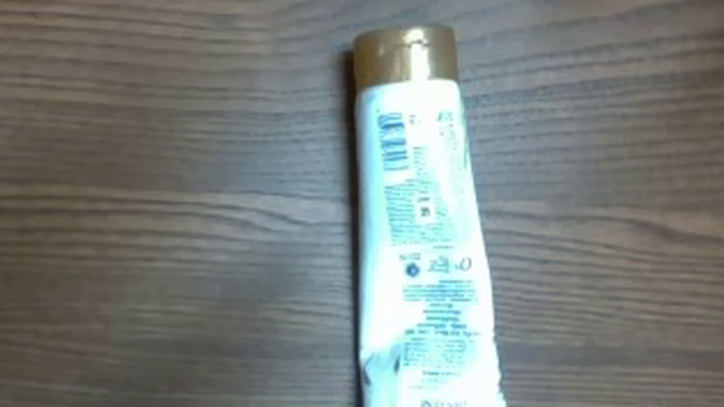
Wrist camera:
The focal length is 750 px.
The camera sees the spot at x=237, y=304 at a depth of 36 centimeters.
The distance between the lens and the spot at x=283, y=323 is 36 centimeters.
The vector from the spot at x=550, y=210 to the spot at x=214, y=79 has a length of 18 centimeters.
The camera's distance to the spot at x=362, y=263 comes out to 36 centimeters.
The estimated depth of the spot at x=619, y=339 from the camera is 39 centimeters.
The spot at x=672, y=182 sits 40 centimeters from the camera.
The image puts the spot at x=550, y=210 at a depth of 39 centimeters.
